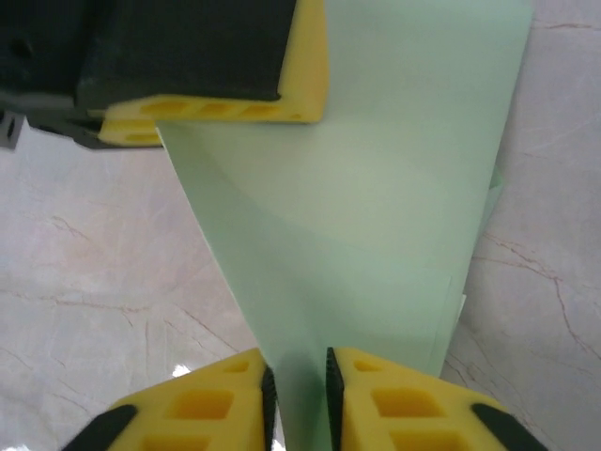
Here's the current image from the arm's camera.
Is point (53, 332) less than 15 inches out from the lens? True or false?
True
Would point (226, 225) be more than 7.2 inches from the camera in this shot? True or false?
False
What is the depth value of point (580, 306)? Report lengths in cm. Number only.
10
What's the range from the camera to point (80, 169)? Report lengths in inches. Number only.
7
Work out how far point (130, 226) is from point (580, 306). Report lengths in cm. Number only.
17
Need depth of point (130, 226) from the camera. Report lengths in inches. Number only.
6
